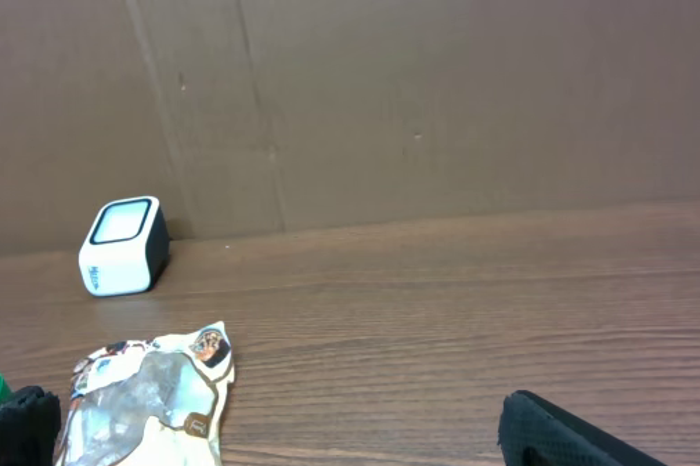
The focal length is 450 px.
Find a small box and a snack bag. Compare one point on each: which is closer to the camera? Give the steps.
Small box: at (123, 250), depth ≈ 54.7 cm
Snack bag: at (148, 398), depth ≈ 34.2 cm
Depths: 34.2 < 54.7
Answer: snack bag
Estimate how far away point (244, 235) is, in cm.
67.6
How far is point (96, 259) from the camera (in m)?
0.548
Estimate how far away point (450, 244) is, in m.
0.533
